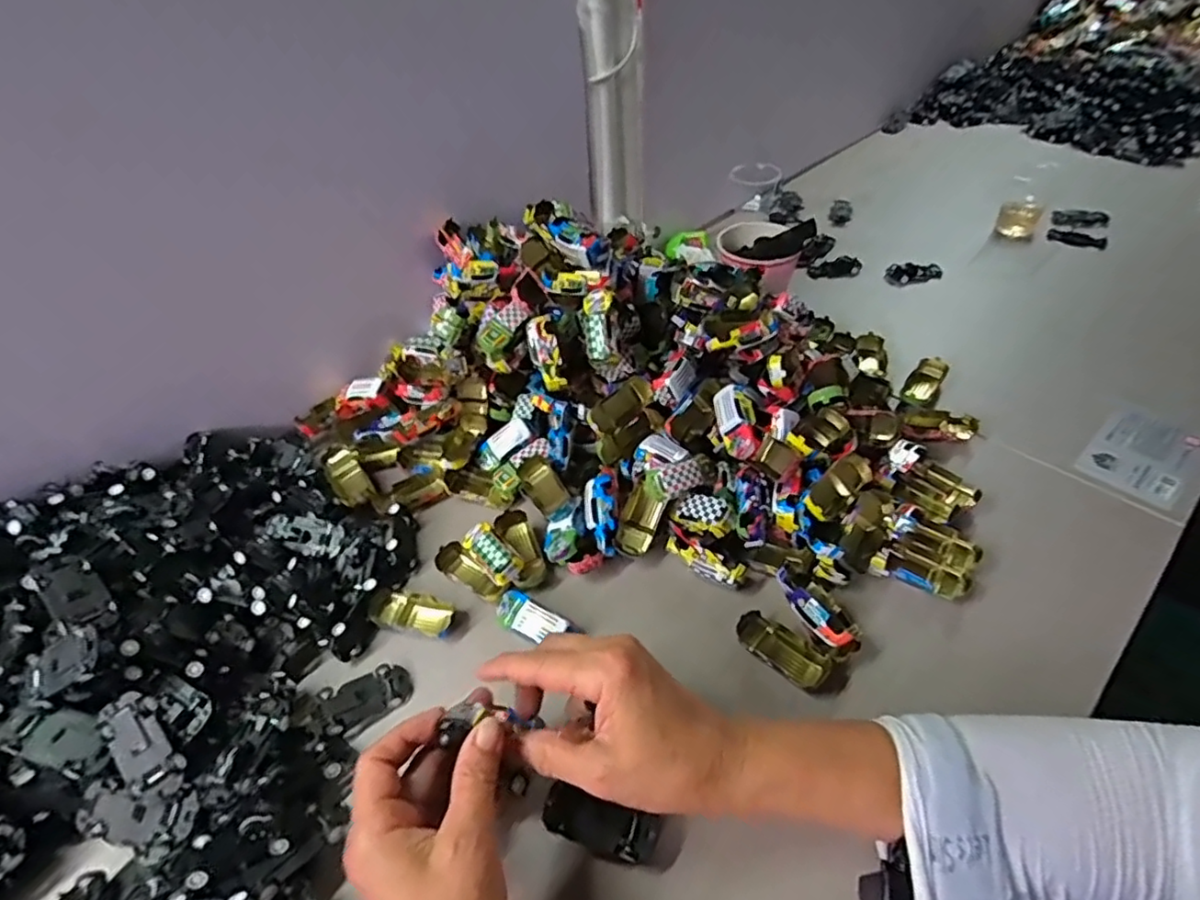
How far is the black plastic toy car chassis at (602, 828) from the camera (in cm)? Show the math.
Endpoints: (543, 806), (656, 846)
Real size ≈ 6.7 cm
Size in the image = sqrt((656 - 543)^2 + (846 - 806)^2) = 120 px
Focal length ≈ 600 px
Distance = focal length * real size / size in the image = 600 * 6.7 / 120 = 33.5 cm
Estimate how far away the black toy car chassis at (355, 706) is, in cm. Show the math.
Endpoints: (298, 726), (412, 678)
Real size ≈ 8.3 cm
Size in the image = sqrt((412 - 298)^2 + (726 - 678)^2) = 124 px
Distance = focal length * real size / size in the image = 600 * 8.3 / 124 = 40.2 cm
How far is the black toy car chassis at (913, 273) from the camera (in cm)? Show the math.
Endpoints: (883, 277), (942, 271)
Real size ≈ 7.1 cm
Size in the image = sqrt((942 - 883)^2 + (277 - 271)^2) = 59 px
Distance = focal length * real size / size in the image = 600 * 7.1 / 59 = 72.2 cm
